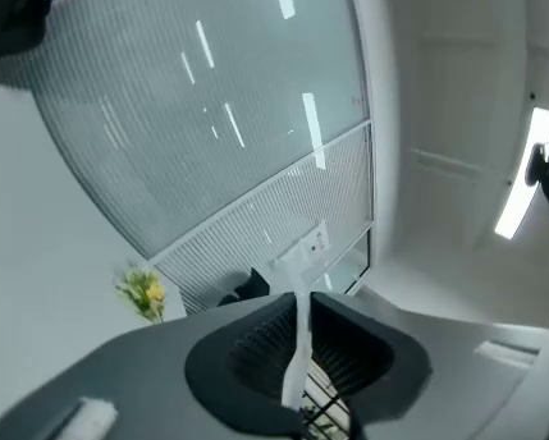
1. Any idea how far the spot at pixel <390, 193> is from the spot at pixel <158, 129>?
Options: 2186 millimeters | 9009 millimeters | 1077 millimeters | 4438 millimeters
2186 millimeters
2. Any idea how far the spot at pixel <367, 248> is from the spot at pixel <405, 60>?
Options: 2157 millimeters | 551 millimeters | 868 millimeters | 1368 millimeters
2157 millimeters
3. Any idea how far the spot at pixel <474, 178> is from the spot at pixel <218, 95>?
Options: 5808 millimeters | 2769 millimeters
2769 millimeters
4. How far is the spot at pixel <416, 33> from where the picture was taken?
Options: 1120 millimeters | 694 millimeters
1120 millimeters
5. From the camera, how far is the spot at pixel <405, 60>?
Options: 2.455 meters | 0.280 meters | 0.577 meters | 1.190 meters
1.190 meters
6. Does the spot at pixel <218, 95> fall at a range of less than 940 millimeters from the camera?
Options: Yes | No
Yes
